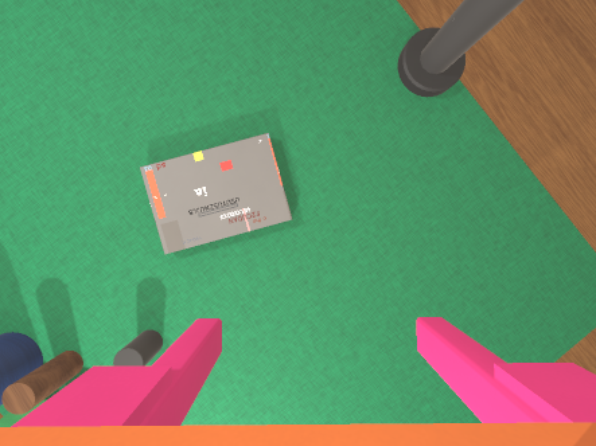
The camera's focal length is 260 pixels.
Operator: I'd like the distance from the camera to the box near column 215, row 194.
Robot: 354 mm
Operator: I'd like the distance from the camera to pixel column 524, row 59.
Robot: 1176 mm
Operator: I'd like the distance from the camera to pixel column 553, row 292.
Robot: 396 mm
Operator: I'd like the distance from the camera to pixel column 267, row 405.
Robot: 392 mm
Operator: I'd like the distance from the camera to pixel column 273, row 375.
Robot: 390 mm
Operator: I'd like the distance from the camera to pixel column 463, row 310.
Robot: 393 mm
